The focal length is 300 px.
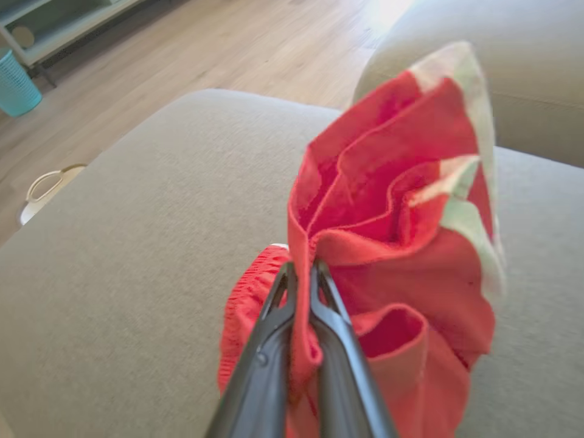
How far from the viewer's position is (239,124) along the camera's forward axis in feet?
1.447

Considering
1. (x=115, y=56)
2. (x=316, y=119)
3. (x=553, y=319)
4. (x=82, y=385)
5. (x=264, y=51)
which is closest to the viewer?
(x=553, y=319)

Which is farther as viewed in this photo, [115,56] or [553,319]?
[115,56]

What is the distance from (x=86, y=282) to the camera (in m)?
0.322

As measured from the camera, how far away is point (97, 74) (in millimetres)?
1645

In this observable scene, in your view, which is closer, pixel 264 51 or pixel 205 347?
pixel 205 347

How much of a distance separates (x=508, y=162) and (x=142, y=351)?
1.320 feet

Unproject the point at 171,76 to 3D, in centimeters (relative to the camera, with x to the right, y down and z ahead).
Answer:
(-55.9, -66.0, 145.6)

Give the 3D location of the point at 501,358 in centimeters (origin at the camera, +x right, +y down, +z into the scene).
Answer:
(14.2, 9.4, 19.0)

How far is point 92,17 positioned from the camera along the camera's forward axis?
167.6 centimetres

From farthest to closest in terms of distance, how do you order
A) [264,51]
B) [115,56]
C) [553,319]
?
[115,56] > [264,51] > [553,319]

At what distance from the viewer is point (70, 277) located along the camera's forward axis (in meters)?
0.333

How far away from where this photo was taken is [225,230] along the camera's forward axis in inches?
12.37

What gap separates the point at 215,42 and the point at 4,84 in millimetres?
1019

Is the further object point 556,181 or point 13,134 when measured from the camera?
point 13,134

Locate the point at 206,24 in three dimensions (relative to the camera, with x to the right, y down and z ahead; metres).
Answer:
(-0.472, -1.076, 1.741)

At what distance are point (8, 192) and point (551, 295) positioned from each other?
5.354 ft

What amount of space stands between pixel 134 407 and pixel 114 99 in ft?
5.108

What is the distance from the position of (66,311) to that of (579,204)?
0.508 m

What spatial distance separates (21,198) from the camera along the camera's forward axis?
1.134 meters

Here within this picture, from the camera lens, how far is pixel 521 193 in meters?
0.273

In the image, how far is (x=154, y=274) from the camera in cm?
30.3

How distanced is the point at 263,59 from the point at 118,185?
1.177 m
